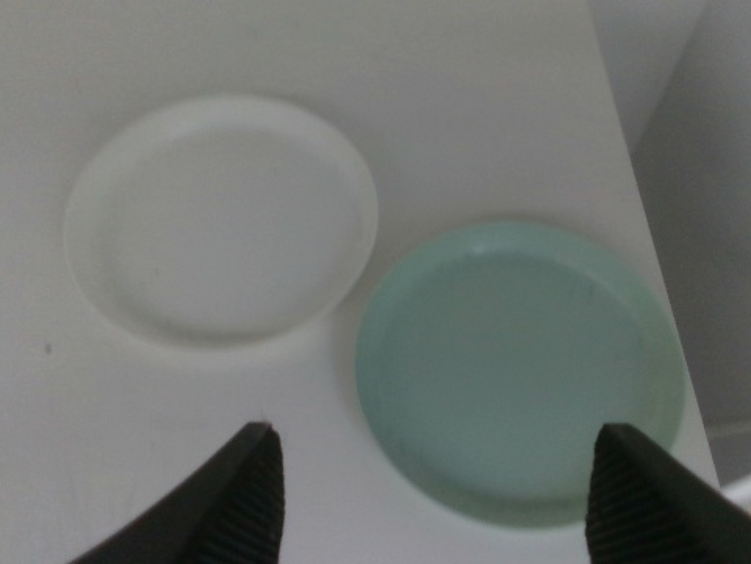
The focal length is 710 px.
* **fingertips → the green bowl at pixel (518, 364):** 31 cm
* **the white bowl at pixel (222, 215) offset from gripper (L/R):** 12 cm to the left
* **forward gripper travel left to the white bowl at pixel (222, 215):** 34 cm
